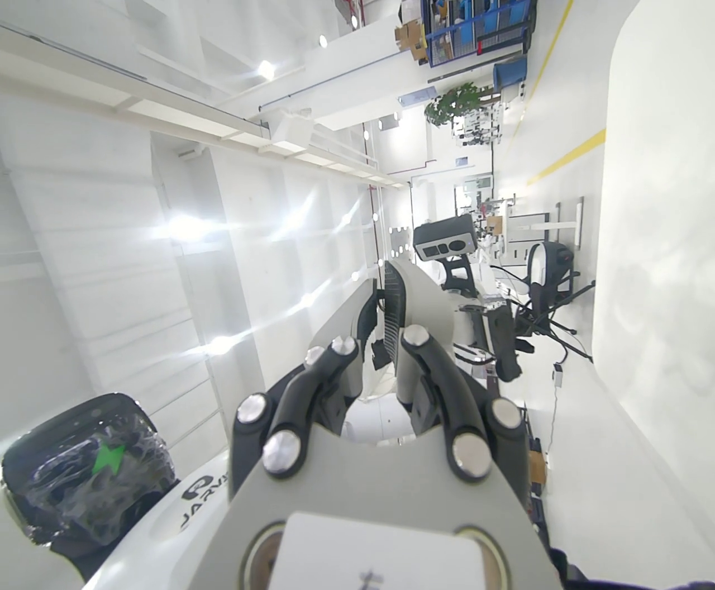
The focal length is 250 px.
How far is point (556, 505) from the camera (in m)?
3.077
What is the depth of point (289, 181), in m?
5.909
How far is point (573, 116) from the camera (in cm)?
240.6
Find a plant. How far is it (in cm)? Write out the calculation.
Location: (462, 99)
Endpoints: (451, 89), (464, 114)
Apparent size = √((464 − 451)² + (114 − 89)²) = 28 px
Physical size ≈ 51.4 cm
Distance = focal length × physical size ÷ apparent size = 250 × 51.4 ÷ 28 = 458.9 cm
